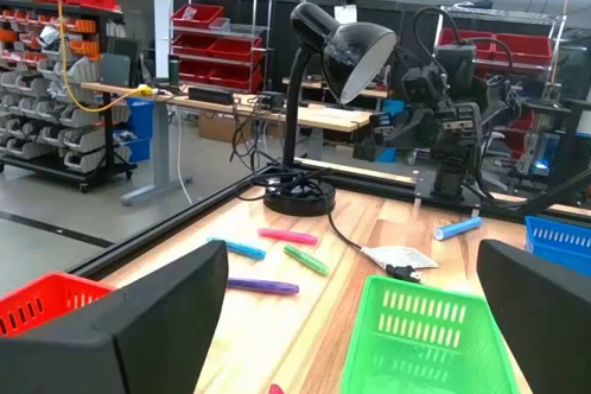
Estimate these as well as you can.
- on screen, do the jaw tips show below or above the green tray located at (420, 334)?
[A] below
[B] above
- B
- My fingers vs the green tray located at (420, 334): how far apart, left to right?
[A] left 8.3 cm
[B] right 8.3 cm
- B
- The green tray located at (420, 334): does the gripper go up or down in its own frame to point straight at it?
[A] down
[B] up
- A
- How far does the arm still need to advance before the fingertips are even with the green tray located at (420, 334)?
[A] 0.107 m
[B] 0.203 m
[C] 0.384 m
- B
